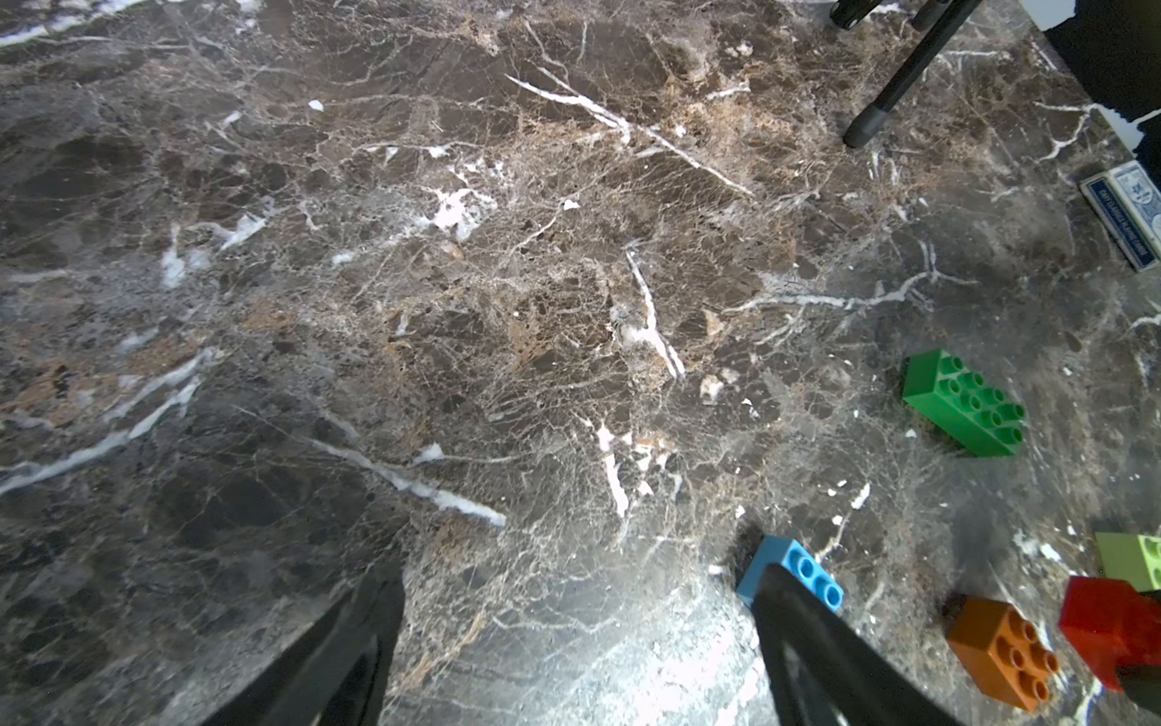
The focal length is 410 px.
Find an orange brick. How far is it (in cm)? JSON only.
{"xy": [998, 646], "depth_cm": 20.2}
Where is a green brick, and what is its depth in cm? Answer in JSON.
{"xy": [949, 394], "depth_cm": 23.7}
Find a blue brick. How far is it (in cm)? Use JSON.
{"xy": [780, 550], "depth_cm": 18.8}
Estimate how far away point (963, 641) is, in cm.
21.0
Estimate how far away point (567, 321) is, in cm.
20.9
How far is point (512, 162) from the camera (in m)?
0.227
